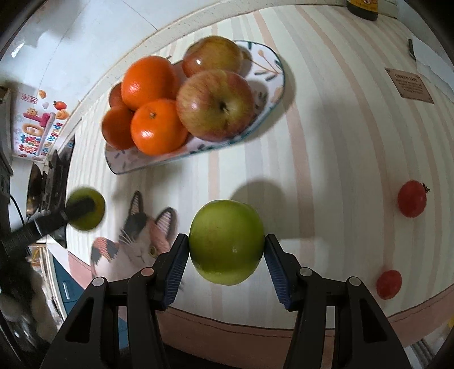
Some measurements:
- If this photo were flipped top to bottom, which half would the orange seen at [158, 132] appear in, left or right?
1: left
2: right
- 1
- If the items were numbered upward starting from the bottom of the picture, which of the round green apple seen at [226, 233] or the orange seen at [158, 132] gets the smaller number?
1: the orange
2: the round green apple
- 2
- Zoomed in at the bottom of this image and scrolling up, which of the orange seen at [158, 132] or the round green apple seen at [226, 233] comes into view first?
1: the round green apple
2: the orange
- 1
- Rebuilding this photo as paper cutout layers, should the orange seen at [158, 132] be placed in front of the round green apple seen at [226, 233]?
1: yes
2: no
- 2
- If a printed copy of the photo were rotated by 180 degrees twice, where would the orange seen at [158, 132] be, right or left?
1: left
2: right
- 1
